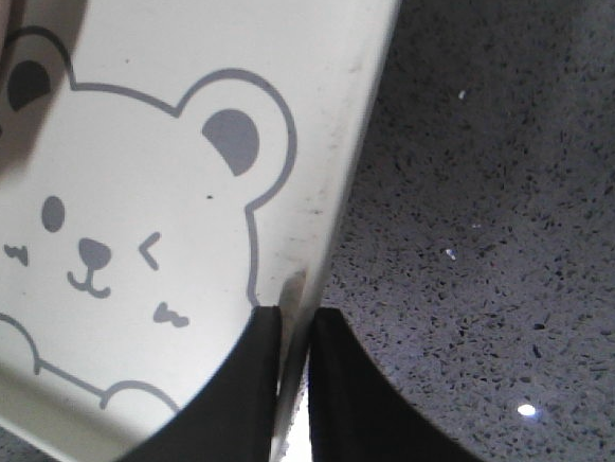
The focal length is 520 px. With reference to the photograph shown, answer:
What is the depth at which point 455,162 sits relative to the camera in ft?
0.70

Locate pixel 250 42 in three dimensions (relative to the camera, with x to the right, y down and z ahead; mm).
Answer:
(-14, -45, 123)

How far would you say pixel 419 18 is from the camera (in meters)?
0.22

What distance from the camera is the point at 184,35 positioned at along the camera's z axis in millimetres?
128

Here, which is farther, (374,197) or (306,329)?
(374,197)

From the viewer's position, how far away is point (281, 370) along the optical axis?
0.326 feet

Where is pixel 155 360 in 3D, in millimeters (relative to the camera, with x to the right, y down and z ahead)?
(-39, 33, 135)

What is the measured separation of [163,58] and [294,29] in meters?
0.03

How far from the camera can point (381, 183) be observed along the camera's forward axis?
0.730 ft

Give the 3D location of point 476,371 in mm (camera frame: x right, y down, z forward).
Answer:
(65, 54, 206)

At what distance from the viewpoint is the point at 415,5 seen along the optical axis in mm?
222

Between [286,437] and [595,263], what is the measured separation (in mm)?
138

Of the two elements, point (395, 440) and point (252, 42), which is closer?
point (395, 440)

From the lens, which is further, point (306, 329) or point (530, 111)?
point (530, 111)

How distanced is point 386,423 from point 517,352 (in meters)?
0.15

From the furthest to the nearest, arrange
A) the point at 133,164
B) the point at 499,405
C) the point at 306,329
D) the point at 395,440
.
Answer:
the point at 499,405 → the point at 133,164 → the point at 306,329 → the point at 395,440

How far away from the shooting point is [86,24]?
133 mm

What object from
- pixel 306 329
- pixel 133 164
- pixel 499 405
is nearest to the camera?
pixel 306 329

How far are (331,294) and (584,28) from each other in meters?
0.14

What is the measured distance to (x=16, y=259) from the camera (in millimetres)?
146

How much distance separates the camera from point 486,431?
20.4cm

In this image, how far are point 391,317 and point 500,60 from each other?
112 mm

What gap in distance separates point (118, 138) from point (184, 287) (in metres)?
0.04
